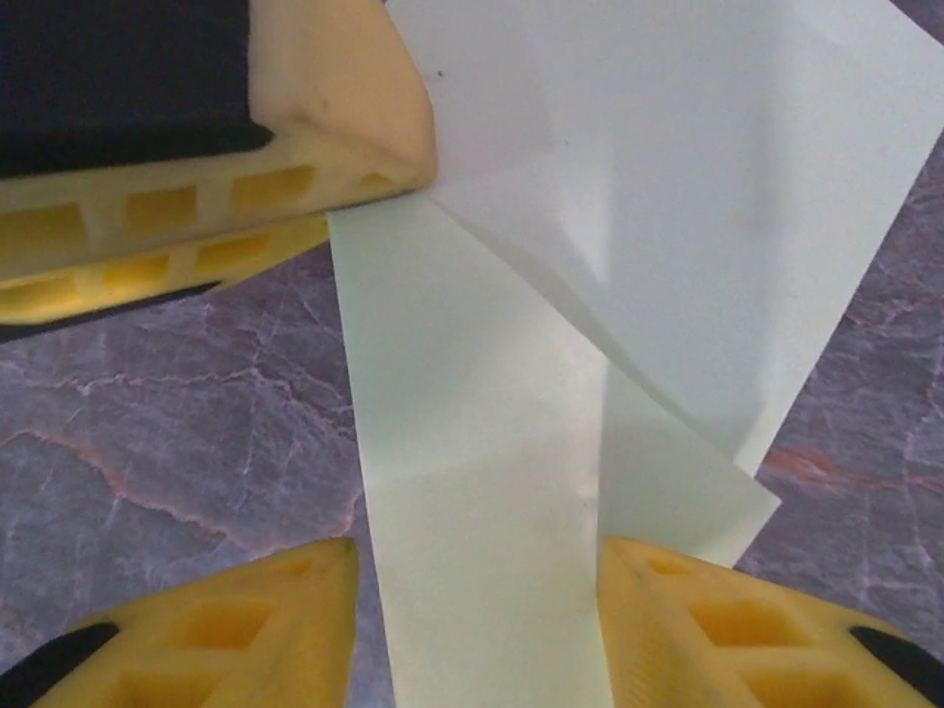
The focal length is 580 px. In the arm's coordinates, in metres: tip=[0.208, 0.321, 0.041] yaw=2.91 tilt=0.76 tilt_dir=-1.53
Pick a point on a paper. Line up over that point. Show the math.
Paper: at (487, 598)
Spot straight below the gripper: (496, 560)
Error right in the picture ≈ -0.003 m
Error up in the picture ≈ -0.007 m
Picture right, in the arm's axes = (cos(yaw), sin(yaw)) = (cos(2.91), sin(2.91)) = (-0.973, 0.230)
Picture up, in the arm's axes = (-sin(yaw), cos(yaw)) = (-0.230, -0.973)
Move = error right · picture right + error up · picture up = -0.003 · (-0.973, 0.230) + (-0.007) · (-0.230, -0.973) = (0.005, 0.006) m
Goal = tip + move = (0.208, 0.321) + (0.005, 0.006) = (0.213, 0.327) m
Length of the move = √(0.005² + 0.006²) = 0.008 m
Already lined up (within 0.02 m)? 0.008 < 0.02, so yes
